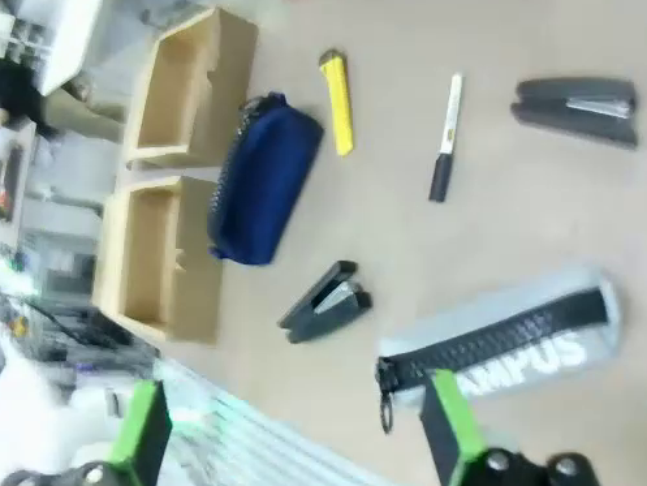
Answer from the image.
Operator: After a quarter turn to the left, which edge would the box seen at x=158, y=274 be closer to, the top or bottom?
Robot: bottom
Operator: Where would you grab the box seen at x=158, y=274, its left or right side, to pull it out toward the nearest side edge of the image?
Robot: left
